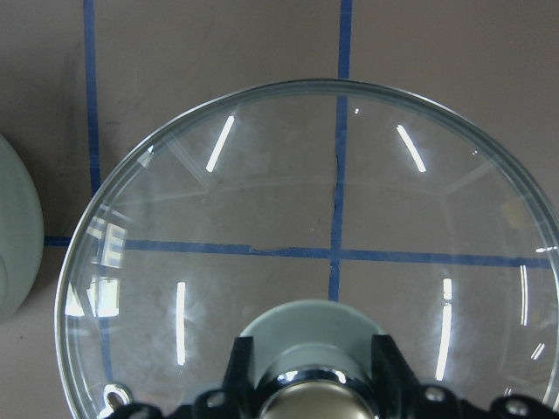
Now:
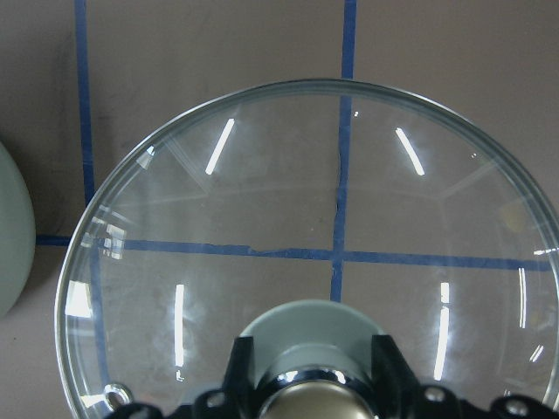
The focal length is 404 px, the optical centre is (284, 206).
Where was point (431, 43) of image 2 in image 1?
[423, 50]
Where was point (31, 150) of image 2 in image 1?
[40, 154]
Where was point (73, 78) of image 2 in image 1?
[82, 85]
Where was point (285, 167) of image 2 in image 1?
[285, 168]
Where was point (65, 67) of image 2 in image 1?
[73, 75]
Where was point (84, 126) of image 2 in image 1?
[91, 130]
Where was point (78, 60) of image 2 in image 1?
[86, 68]
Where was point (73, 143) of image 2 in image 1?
[81, 147]
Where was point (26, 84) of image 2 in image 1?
[36, 91]
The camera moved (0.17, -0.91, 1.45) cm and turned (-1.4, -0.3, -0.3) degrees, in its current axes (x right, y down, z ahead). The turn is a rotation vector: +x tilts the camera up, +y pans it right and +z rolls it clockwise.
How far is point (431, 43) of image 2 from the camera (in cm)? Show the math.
Match in image 1: (423, 50)
Lens distortion: small
With the camera's turn undone = (423, 50) rotated by (1.4, 0.3, 0.3) degrees = (428, 39)
Disparity in y = 39 - 43 = -4 px, too small to triangulate
Estimated depth ≈ 33.9 cm
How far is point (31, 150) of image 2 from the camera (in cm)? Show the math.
Match in image 1: (40, 154)
Lens distortion: small
With the camera's turn undone = (40, 154) rotated by (1.4, 0.3, 0.3) degrees = (42, 143)
Disparity in x = 42 - 31 = 11 px
Pixels from centre = 42 - 284 = -242 px
Depth = (focal length * move right - pixels from centre * move ahead) / disparity = (404 * 0.17 - (-242) * 1.45) / 11 = (68.68 - (-350.9)) / 11 = 419.58 / 11 = 38.1 cm
